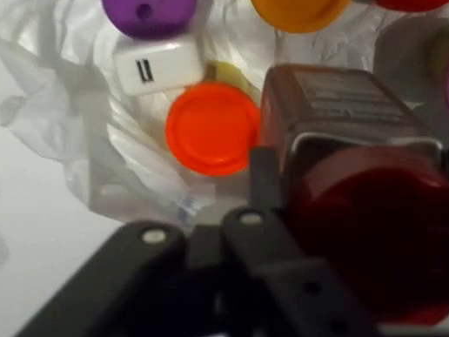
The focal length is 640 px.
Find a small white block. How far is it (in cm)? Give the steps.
Position in the image: (159, 65)
Endpoints: (115, 70), (201, 55)
Span in the image = sqrt((201 - 115)^2 + (70 - 55)^2) = 87 px
Actual span: about 4.5 cm
Depth = focal length * actual span / span in the image = 640 * 4.5 / 87 = 33.1 cm
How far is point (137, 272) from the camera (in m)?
0.107
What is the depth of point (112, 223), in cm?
41.1
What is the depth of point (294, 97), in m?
0.200
